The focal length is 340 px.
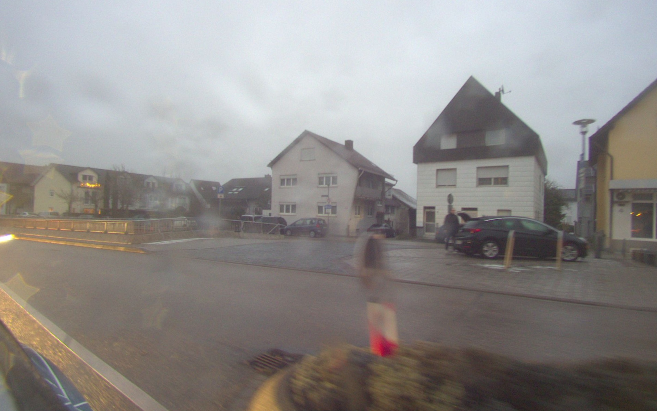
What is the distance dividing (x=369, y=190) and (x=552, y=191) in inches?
981

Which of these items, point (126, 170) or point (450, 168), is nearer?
point (450, 168)

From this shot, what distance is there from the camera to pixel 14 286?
7.03m

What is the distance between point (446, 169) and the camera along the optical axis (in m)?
27.9

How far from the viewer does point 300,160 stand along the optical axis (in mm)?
34882

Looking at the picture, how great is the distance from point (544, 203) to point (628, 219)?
47.3 feet

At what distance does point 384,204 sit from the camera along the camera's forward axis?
4009 centimetres

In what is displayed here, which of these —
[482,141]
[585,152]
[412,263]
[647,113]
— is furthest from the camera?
[482,141]

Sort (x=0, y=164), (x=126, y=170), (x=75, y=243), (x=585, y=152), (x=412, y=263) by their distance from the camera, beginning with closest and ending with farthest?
(x=412, y=263) → (x=585, y=152) → (x=75, y=243) → (x=126, y=170) → (x=0, y=164)

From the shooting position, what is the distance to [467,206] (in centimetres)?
2672

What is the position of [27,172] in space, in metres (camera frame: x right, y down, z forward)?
(-58.16, -6.03, 67.04)

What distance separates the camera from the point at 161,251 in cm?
1288

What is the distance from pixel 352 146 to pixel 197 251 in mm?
29584

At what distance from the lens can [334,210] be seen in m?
33.0

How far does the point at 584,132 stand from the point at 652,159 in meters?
10.2

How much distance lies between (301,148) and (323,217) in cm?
732

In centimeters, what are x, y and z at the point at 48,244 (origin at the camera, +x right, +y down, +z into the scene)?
(-1376, 193, 1711)

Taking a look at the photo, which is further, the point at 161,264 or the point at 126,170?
the point at 126,170

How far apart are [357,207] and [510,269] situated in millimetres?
25472

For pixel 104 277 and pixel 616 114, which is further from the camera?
pixel 616 114

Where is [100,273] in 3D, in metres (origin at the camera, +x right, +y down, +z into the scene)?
(-5.52, 1.66, 8.46)

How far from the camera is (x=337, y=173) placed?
32.5 meters

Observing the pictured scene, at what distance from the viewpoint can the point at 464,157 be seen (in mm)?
26860
